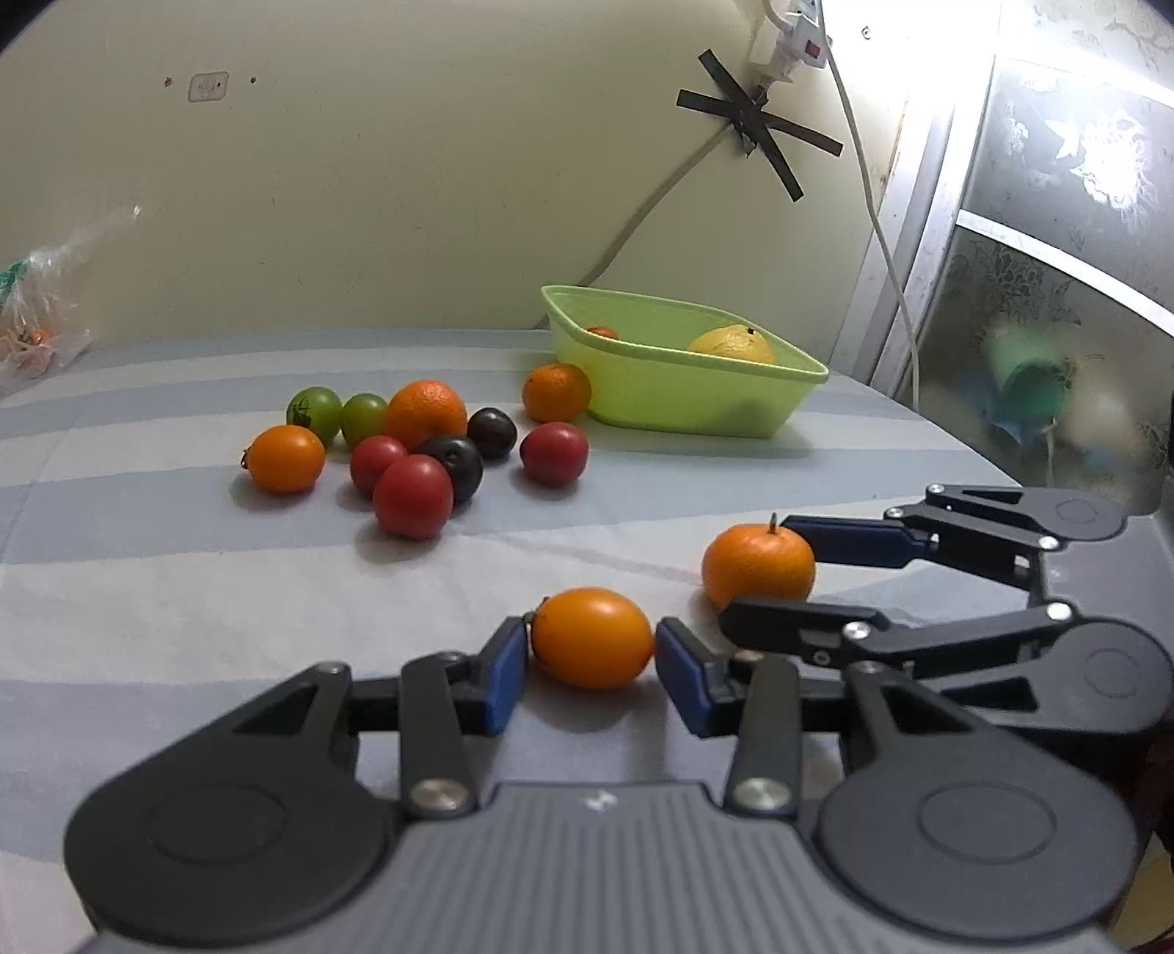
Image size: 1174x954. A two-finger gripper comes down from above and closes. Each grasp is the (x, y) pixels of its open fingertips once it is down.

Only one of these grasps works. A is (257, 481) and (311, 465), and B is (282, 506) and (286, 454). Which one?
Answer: B

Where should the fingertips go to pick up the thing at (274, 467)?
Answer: [[238, 498], [335, 457]]

